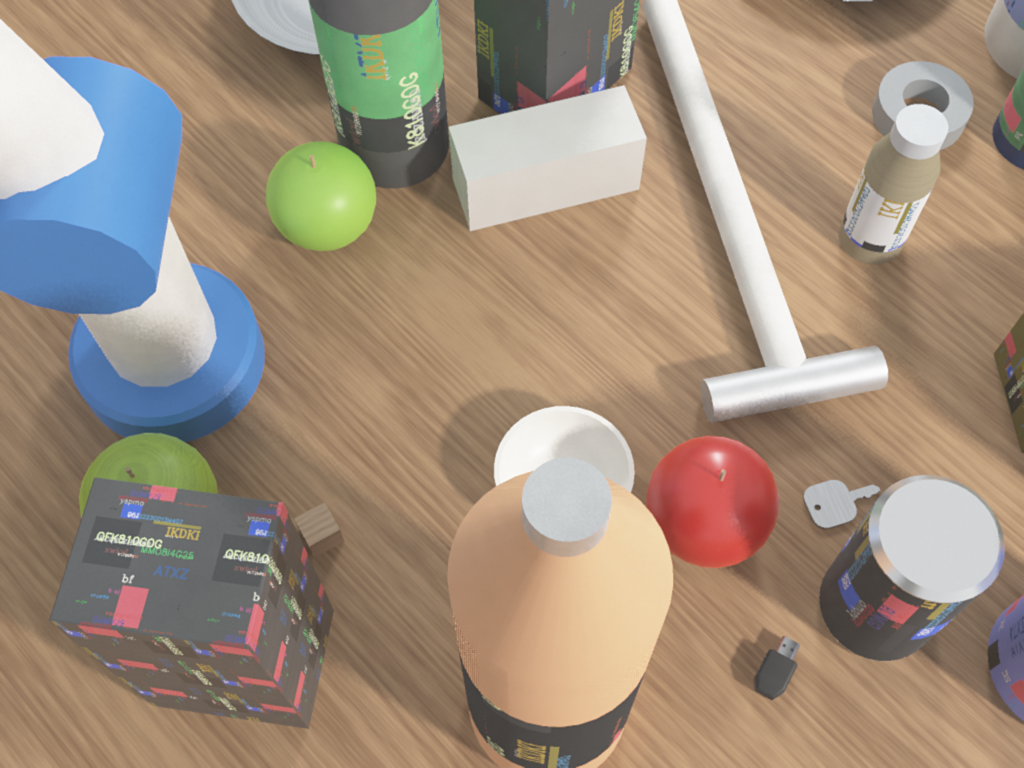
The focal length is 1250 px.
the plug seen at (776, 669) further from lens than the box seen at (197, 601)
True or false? true
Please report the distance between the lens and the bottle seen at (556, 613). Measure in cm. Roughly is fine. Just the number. 44
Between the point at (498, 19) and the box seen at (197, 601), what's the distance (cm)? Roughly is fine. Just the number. 43
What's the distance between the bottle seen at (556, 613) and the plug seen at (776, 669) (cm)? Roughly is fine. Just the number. 29
